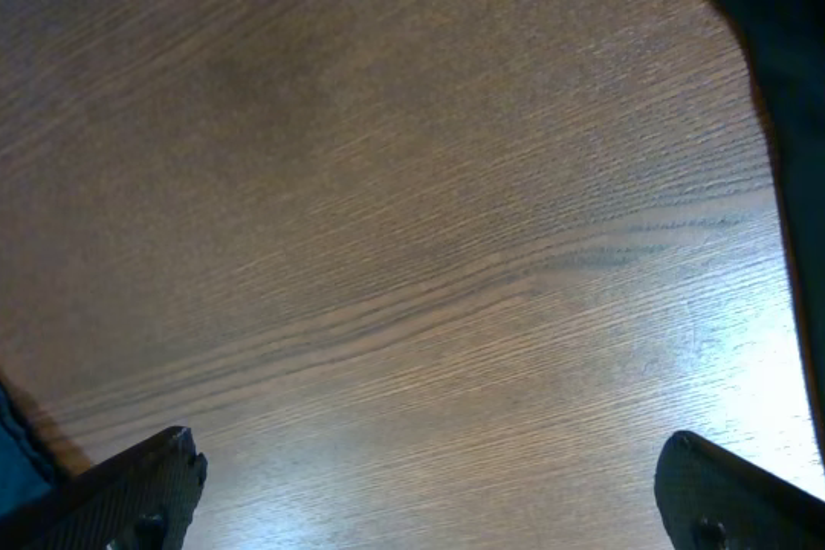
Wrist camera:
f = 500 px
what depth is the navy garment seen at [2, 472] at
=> Roughly 330 mm from the viewpoint.
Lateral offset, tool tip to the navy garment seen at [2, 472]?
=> Probably 287 mm to the left.
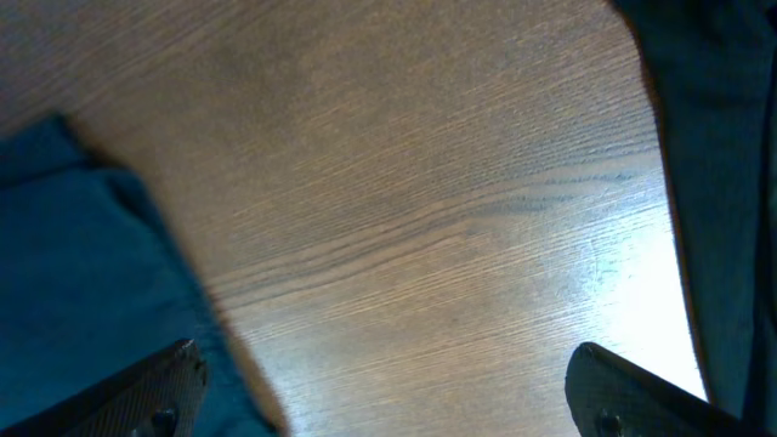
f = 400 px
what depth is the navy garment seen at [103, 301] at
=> Roughly 311 mm from the viewpoint.
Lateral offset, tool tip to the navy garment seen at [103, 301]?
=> Probably 225 mm to the left.
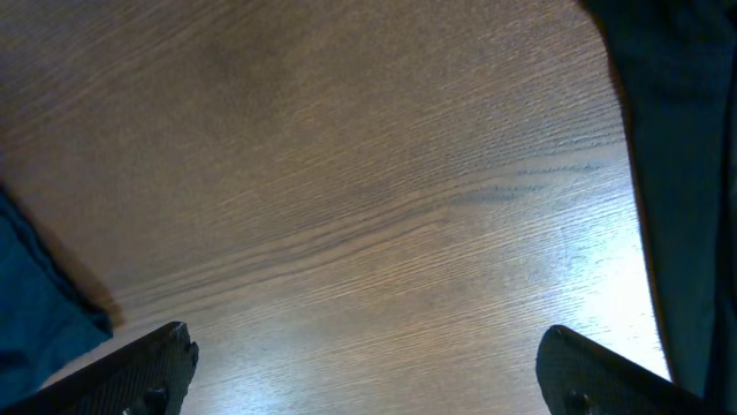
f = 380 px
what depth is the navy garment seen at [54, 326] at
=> Roughly 325 mm from the viewpoint.
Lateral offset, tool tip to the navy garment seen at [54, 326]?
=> Probably 274 mm to the left.
